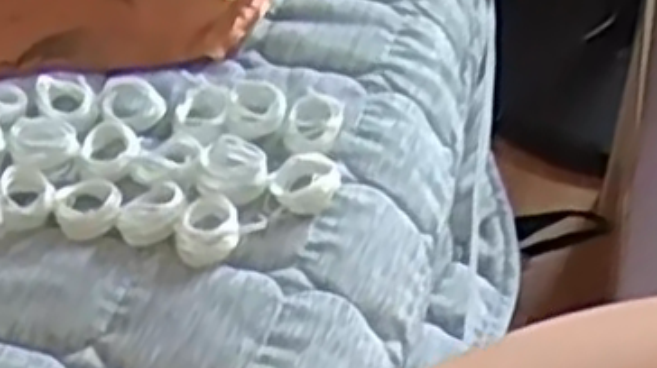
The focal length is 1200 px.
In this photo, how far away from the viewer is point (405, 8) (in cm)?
62.6

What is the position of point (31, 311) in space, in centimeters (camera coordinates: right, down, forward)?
(-12.0, 5.2, 48.5)

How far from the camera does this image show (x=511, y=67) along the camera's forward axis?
5.724 ft

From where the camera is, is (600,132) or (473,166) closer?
(473,166)

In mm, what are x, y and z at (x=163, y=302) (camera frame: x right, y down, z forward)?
(-67, 48, 486)

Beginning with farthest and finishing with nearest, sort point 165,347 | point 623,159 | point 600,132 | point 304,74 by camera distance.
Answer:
point 600,132, point 623,159, point 304,74, point 165,347

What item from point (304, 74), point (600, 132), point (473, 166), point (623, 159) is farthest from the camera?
point (600, 132)

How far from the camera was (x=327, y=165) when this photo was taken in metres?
0.53

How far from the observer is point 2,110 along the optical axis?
55.3 cm

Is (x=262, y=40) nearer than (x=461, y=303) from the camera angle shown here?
Yes

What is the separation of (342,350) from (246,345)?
3.9cm

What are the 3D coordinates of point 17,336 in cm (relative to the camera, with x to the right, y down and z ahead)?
(-12.5, 6.1, 48.0)

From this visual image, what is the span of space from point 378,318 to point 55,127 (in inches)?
6.73

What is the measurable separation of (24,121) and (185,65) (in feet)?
0.29

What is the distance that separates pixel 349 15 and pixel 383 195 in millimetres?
120

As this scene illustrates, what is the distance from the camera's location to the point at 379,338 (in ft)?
1.67

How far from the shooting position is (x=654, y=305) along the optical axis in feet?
1.40

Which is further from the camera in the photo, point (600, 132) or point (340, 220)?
point (600, 132)

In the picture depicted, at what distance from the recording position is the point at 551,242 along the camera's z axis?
1333mm

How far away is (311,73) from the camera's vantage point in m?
0.58

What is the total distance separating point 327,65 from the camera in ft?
1.93

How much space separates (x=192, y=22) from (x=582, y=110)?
1.22m

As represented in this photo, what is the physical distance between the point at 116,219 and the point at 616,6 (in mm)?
1154
